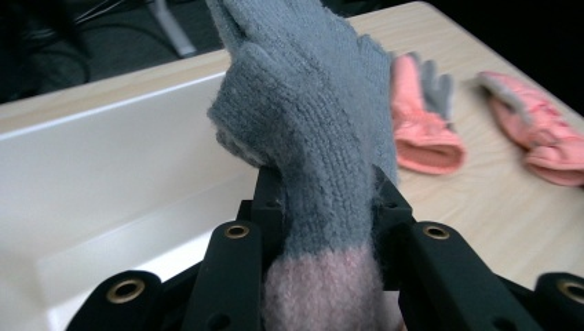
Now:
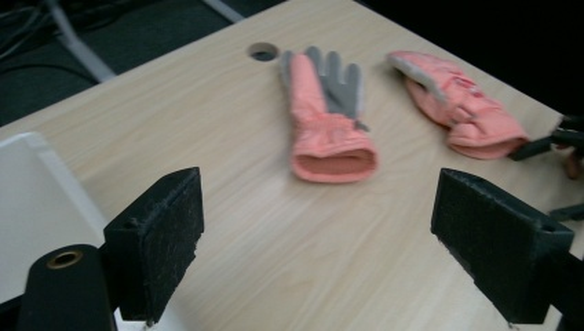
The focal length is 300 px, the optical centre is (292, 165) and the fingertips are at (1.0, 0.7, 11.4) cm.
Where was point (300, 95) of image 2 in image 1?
[403, 91]
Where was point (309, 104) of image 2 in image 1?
[409, 99]
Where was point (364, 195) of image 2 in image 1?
[443, 188]
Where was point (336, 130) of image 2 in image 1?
[433, 126]
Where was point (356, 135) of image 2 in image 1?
[449, 134]
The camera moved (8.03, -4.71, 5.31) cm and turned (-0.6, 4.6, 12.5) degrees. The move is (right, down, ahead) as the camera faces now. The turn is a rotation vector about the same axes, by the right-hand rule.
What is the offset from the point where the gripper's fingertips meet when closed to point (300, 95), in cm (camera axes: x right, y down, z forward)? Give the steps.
Match in image 1: (403, 91)
Lens distortion: small
Corrected for the turn = (403, 91) rotated by (0.6, -4.6, -12.5) degrees = (358, 70)
Disparity in x = 358 - 300 = 58 px
Pixels from centre = 358 - 292 = 66 px
Depth = (focal length * move right - pixels from centre * move ahead) / disparity = (300 * 8.03 - 66 * 5.31) / 58 = (2409 - 350.46) / 58 = 2058.54 / 58 = 35.5 cm
Right of the camera = (x - centre x) * depth / focal length = (300 - 292) * 35.5 / 300 = 0.9 cm
Down from the camera = (y - centre y) * depth / focal length = (95 - 165) * 35.5 / 300 = -8.3 cm
Offset = (right, down, depth) - fingertips = (0.9, -8.3, 35.5) - (1.0, 0.7, 11.4) = (-0.1, -9.0, 24.1) cm
Between the fingers? no
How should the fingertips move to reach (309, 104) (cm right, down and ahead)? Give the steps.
Match in image 1: (409, 99)
Lens distortion: small
Corrected for the turn = (409, 99) rotated by (0.6, -4.6, -12.5) degrees = (366, 77)
Disparity in x = 366 - 309 = 57 px
Pixels from centre = 366 - 292 = 74 px
Depth = (focal length * move right - pixels from centre * move ahead) / disparity = (300 * 8.03 - 74 * 5.31) / 57 = (2409 - 392.94) / 57 = 2016.06 / 57 = 35.4 cm
Right of the camera = (x - centre x) * depth / focal length = (309 - 292) * 35.4 / 300 = 2.0 cm
Down from the camera = (y - centre y) * depth / focal length = (104 - 165) * 35.4 / 300 = -7.2 cm
Offset = (right, down, depth) - fingertips = (2.0, -7.2, 35.4) - (1.0, 0.7, 11.4) = (1.0, -7.9, 24.0) cm
Between the fingers? no
